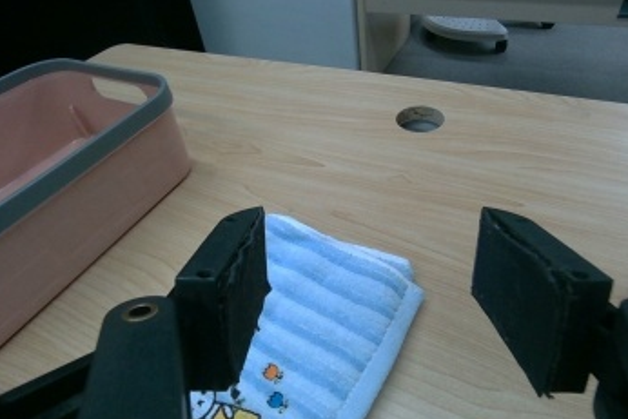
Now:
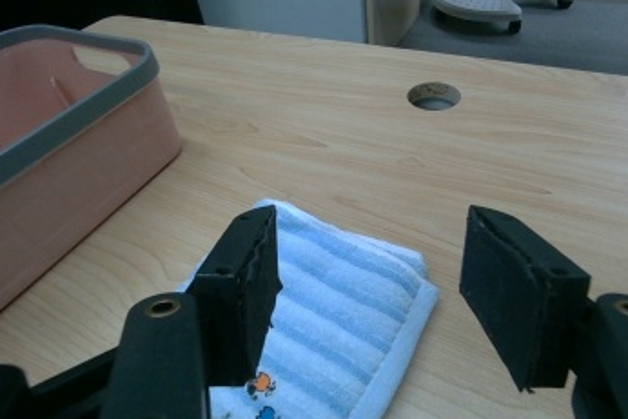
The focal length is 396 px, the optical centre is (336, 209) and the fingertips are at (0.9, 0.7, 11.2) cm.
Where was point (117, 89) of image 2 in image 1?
[137, 119]
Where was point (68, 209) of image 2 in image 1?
[92, 225]
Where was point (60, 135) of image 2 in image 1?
[89, 160]
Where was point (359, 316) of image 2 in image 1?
[354, 314]
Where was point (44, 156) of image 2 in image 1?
[75, 179]
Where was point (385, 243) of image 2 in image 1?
[377, 251]
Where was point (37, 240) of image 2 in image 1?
[66, 253]
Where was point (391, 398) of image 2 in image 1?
[382, 383]
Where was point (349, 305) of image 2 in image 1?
[345, 305]
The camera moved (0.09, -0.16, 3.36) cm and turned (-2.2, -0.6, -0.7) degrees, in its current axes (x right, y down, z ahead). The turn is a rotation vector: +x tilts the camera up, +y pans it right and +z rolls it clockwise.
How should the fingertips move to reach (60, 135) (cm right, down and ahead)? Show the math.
In image 1: (89, 160)
Lens distortion: small
Corrected for the turn = (89, 160) rotated by (2.2, 0.6, 0.7) degrees = (94, 142)
Shift in x = 94 − 60 = 34 px
Pixels from centre = 94 − 336 = -242 px
Depth = (focal length × move right − pixels from centre × move ahead) / shift = (396 × 0.09 − (-242) × 3.36) / 34 = (35.64 − (-813.12)) / 34 = 848.76 / 34 = 25.0 cm
Right of the camera ≈ -17.6 cm
Down from the camera ≈ -4.8 cm
Offset = (right, down, depth) − fingertips = (-17.6, -4.8, 25.0) − (0.9, 0.7, 11.2) = (-18.5, -5.5, 13.8) cm
Between the fingers? no
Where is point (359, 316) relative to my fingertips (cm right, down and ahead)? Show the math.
In image 1: (354, 314)
Lens distortion: small
Corrected for the turn = (354, 314) rotated by (2.2, 0.6, 0.7) degrees = (357, 298)
Shift in y = 298 − 316 = -18 px
Pixels from centre = 298 − 209 = 89 px
Depth = (focal length × move down − pixels from centre × move ahead) / shift = (396 × (-0.16) − 89 × 3.36) / (-18) = (-63.36 − 299.04) / (-18) = -362.4 / (-18) = 20.1 cm
Right of the camera = (x − centre x) × depth / focal length = (359 − 336) × 20.1 / 396 = 1.2 cm
Down from the camera = (y − centre y) × depth / focal length = (316 − 209) × 20.1 / 396 = 5.4 cm
Offset = (right, down, depth) − fingertips = (1.2, 5.4, 20.1) − (0.9, 0.7, 11.2) = (0.3, 4.7, 8.9) cm
Between the fingers? no
